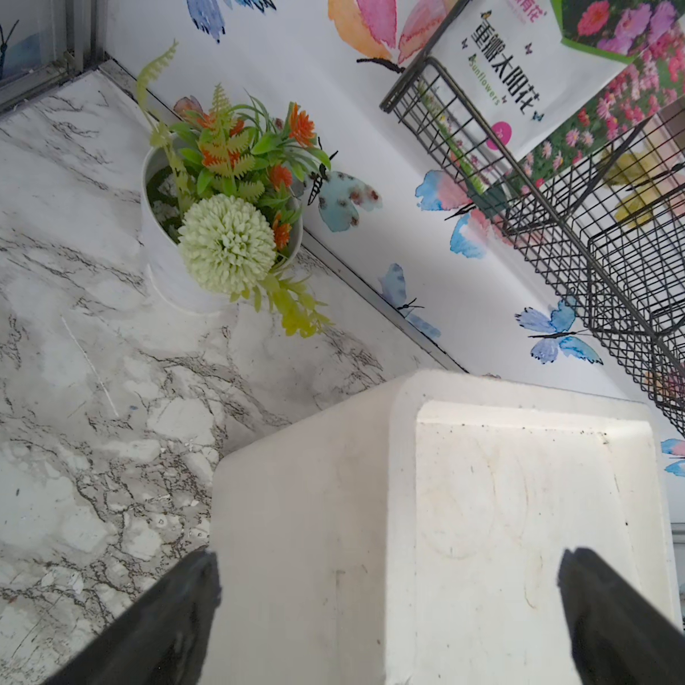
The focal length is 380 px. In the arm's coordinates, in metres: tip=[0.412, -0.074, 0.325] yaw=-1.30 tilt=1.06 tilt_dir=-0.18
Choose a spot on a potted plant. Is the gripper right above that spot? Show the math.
Potted plant: pixel (226, 162)
Spot straight below the gripper: (154, 548)
Error right in the image: about -0.034 m (measured parallel to the ground, though from here the point appears right of the landing spot)
Error up in the image: about 0.236 m
Image right, in the arm's axes = (cos(yaw), sin(yaw)) = (cos(-1.30), sin(-1.30)) = (0.267, -0.964)
Image up, in the arm's axes = (-sin(yaw), cos(yaw)) = (0.964, 0.267)
Move = error right * image right + error up * image up = -0.034 * (0.267, -0.964) + 0.236 * (0.964, 0.267) = (0.218, 0.096) m
New position = tip + move = (0.412, -0.074) + (0.218, 0.096) = (0.630, 0.022) m
Length of the move = sqrt(0.218^2 + 0.096^2) = 0.238 m
Lined up (within 0.02 m)? 0.238 >= 0.02, so no
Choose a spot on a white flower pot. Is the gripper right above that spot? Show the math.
White flower pot: pixel (165, 269)
Spot straight below the gripper: (154, 548)
Error right in the image: about -0.048 m (measured parallel to the ground, though from here the point appears right of the landing spot)
Error up in the image: about 0.201 m
Image right, in the arm's axes = (cos(yaw), sin(yaw)) = (cos(-1.30), sin(-1.30)) = (0.267, -0.964)
Image up, in the arm's axes = (-sin(yaw), cos(yaw)) = (0.964, 0.267)
Move = error right * image right + error up * image up = -0.048 * (0.267, -0.964) + 0.201 * (0.964, 0.267) = (0.181, 0.100) m
New position = tip + move = (0.412, -0.074) + (0.181, 0.100) = (0.593, 0.026) m
Length of the move = sqrt(0.181^2 + 0.100^2) = 0.207 m
Lined up (within 0.02 m)? 0.207 >= 0.02, so no
